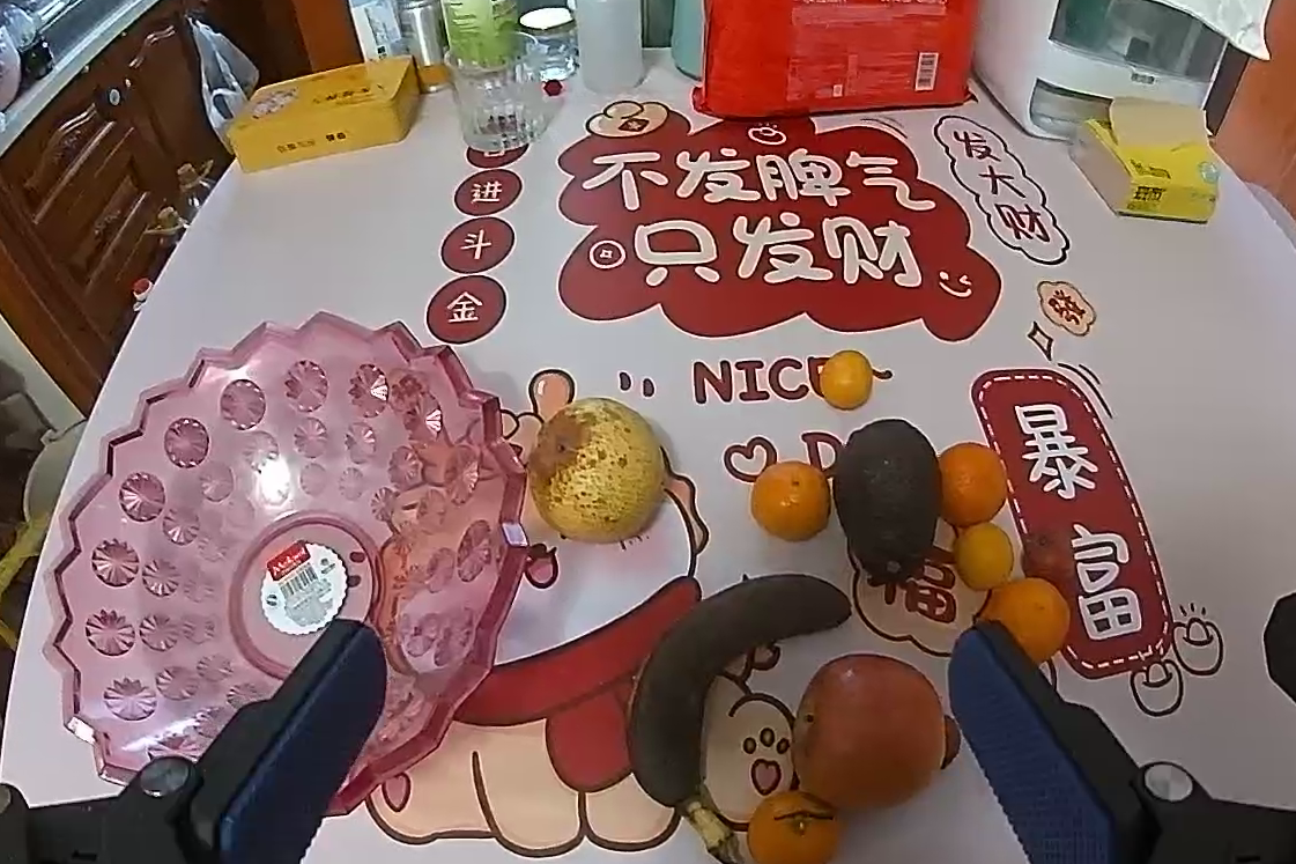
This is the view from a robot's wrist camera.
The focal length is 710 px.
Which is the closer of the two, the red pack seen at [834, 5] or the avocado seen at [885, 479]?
the avocado
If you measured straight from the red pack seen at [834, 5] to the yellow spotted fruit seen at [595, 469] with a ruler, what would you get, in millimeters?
~462 mm
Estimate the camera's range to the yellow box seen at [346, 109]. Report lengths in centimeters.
~56.1 cm
